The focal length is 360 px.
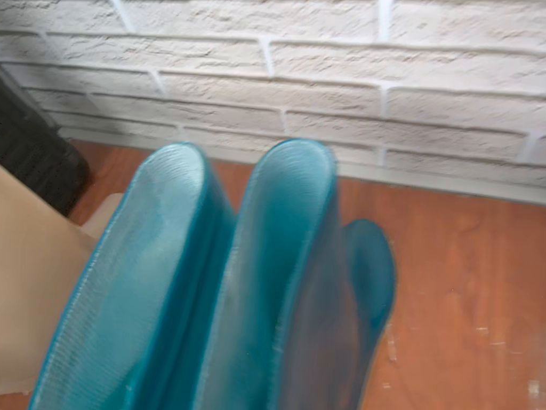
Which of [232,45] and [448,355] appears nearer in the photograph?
[448,355]

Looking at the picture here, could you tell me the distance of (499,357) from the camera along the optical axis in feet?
1.09

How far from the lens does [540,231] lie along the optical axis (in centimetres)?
38.1

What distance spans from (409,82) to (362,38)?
0.07 metres

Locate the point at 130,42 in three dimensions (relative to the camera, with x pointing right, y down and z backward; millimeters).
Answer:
(-169, -182, -482)

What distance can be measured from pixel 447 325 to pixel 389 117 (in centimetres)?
23.4

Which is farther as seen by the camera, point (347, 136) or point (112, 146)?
point (112, 146)

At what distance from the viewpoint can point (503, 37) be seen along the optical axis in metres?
0.30

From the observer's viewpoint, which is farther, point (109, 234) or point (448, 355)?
point (448, 355)

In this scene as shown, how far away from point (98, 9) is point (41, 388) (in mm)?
414

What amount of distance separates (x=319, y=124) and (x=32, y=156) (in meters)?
0.39

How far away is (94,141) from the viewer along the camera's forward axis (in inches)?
26.80

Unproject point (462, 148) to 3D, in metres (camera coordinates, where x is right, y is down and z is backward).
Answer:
(0.233, -0.065, -0.421)

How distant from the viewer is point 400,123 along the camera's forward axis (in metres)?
0.43

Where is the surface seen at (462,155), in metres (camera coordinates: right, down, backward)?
(0.237, -0.058, -0.428)

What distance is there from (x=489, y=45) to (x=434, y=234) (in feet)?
0.64

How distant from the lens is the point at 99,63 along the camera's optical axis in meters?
0.54

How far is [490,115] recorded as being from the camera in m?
0.37

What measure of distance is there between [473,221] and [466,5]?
22.1 cm

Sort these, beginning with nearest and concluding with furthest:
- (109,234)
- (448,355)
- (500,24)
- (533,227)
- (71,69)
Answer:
1. (109,234)
2. (500,24)
3. (448,355)
4. (533,227)
5. (71,69)

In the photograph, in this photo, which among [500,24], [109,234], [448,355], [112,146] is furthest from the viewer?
[112,146]

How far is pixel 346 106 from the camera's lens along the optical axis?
0.44 meters

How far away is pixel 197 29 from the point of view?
1.401ft
